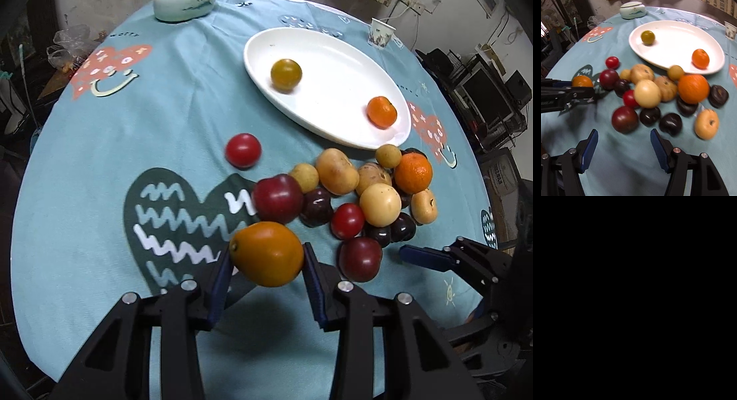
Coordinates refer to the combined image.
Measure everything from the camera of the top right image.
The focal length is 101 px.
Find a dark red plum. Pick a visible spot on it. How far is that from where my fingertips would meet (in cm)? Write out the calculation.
Where the fingertips would meet: pixel (625, 133), depth: about 12.9 cm
Dark red plum: pixel (624, 119), depth: about 13.4 cm
Forward = object depth - fingertip depth = 13.4 - 12.9 = 0.5 cm
Right of the fingertips: about -0.1 cm
Down from the fingertips: about -1.7 cm
Total distance = sqrt(forward^2 + right^2 + down^2) = sqrt(0.5^2 + (-0.1)^2 + (-1.7)^2) = 1.8 cm
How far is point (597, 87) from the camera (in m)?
0.21
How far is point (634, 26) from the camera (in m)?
0.30
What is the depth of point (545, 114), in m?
0.23
